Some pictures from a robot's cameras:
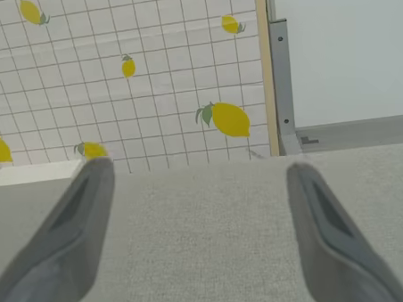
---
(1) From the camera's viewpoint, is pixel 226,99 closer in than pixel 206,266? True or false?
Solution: false
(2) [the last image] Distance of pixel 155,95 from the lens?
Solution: around 95.6 cm
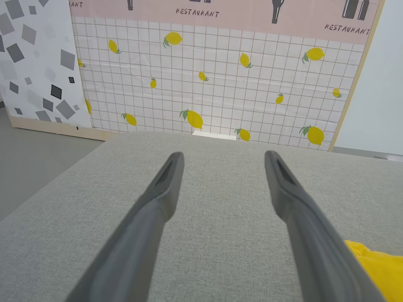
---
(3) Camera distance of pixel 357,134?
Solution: around 105.2 cm
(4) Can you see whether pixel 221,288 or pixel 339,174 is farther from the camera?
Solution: pixel 339,174
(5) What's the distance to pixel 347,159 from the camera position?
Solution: around 42.9 cm
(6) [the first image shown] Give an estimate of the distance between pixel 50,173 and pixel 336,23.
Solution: around 75.4 cm
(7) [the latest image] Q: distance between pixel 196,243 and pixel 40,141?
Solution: around 126.9 cm
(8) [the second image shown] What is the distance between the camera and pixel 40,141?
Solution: around 114.8 cm
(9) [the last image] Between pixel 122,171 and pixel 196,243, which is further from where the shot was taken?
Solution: pixel 122,171
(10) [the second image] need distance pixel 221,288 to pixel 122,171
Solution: around 24.4 cm
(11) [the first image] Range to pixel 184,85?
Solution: around 94.1 cm
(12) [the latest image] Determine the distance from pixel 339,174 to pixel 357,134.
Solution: around 92.3 cm
